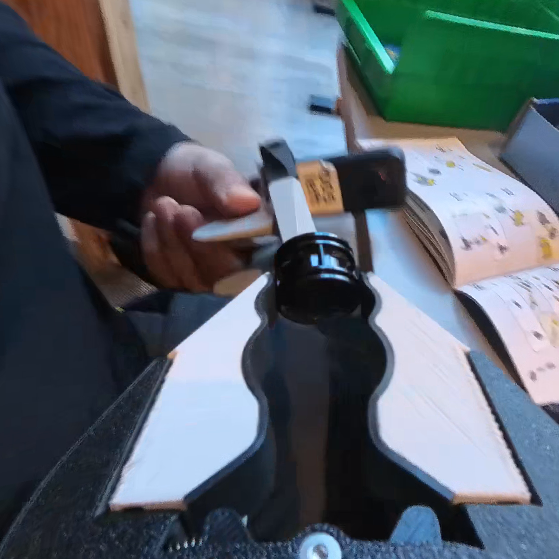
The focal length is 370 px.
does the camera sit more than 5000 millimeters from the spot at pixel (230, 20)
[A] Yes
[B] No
B

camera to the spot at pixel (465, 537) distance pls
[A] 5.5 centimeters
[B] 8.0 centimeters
A

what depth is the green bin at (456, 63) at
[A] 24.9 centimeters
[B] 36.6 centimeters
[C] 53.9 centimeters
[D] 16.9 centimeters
B

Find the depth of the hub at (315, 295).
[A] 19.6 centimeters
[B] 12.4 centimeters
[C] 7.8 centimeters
B

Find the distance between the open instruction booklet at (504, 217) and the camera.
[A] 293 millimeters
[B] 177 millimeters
A

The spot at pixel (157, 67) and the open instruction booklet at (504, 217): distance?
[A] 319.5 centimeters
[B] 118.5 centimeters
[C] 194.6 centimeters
C

